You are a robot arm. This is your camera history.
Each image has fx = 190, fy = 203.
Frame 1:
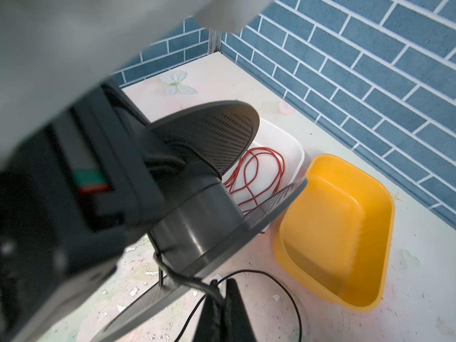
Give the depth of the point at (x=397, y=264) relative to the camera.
15 inches
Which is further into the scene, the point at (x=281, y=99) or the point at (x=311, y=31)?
The point at (x=281, y=99)
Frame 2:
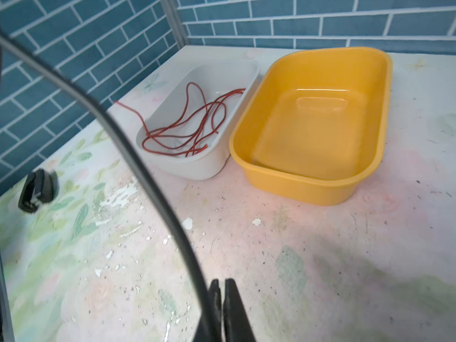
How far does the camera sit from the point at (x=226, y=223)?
10 inches
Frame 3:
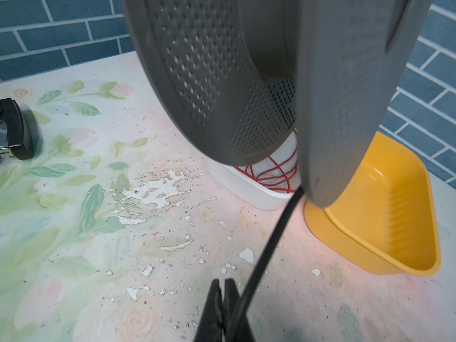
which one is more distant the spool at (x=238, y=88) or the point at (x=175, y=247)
The point at (x=175, y=247)
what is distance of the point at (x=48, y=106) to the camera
13 inches
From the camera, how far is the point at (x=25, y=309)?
7 inches
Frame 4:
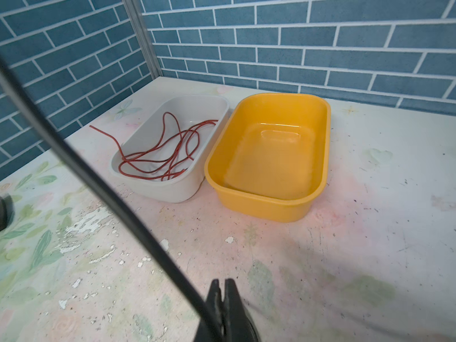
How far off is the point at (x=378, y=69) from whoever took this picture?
17 inches
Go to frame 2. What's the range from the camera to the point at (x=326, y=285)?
8 inches
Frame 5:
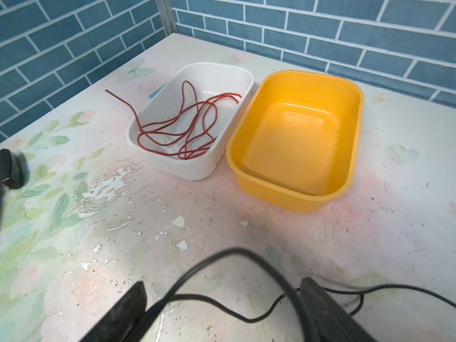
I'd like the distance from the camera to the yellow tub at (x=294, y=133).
15 inches
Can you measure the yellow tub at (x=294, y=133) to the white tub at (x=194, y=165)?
8 inches
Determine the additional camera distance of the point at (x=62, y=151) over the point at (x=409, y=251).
6 inches
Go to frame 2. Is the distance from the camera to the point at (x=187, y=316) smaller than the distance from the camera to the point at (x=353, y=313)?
No
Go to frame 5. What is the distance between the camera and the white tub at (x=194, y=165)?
11 inches
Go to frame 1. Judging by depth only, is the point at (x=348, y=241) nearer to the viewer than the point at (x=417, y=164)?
Yes
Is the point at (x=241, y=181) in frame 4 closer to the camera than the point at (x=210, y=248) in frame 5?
No
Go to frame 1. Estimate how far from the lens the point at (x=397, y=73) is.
16 inches
